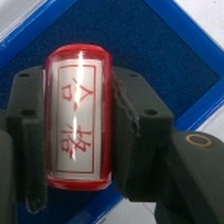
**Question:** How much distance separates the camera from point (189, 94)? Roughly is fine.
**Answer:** The camera is 0.14 m from point (189, 94).

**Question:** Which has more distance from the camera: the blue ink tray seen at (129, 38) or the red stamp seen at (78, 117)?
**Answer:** I think the blue ink tray.

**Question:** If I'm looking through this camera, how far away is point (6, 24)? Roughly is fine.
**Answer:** It's roughly 0.14 m from the lens.

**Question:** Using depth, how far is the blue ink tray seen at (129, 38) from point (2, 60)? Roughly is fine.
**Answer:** I'd say 0.05 m.

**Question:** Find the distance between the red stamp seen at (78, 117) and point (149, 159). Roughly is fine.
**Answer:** Roughly 0.03 m in a straight line.

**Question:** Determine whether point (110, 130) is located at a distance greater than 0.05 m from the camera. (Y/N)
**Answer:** Y

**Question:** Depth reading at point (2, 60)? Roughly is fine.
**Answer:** That's 0.13 m.

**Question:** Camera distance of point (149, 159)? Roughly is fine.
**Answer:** Point (149, 159) sits about 0.09 m away.

